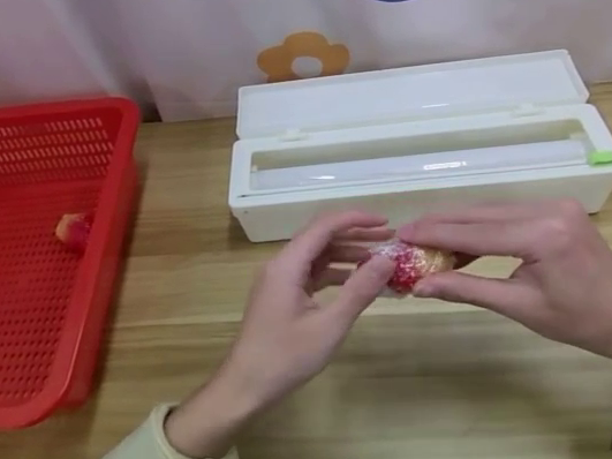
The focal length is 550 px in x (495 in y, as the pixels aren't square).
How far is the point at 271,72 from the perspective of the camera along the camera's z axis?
608 millimetres

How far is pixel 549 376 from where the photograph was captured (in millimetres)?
449

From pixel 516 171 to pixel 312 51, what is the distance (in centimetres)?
26.1

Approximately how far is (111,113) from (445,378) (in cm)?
42.1

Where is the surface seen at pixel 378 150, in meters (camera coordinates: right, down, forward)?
(0.070, -0.084, 0.527)

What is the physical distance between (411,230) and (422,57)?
35.1 centimetres

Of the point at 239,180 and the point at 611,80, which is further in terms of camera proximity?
the point at 611,80

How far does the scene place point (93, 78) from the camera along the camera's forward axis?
59.9 centimetres

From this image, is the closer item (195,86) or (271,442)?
(271,442)

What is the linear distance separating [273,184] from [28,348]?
0.930 feet

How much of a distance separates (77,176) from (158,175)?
88 millimetres

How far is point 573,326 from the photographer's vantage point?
0.300 metres

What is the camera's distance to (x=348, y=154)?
53.0 cm

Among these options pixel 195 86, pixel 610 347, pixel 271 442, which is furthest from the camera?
pixel 195 86

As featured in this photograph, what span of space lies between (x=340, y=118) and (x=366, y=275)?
0.248 m

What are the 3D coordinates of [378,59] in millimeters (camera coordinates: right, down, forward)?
(81, -212, 604)

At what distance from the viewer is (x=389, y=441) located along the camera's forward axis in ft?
1.427

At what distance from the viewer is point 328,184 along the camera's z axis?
0.491 metres

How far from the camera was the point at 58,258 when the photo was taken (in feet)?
1.880

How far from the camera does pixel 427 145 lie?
525 millimetres

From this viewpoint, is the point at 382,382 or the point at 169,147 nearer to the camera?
the point at 382,382

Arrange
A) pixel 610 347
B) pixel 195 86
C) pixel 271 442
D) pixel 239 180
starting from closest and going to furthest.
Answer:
pixel 610 347, pixel 271 442, pixel 239 180, pixel 195 86

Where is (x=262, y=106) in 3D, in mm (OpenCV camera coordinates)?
(-43, -137, 544)
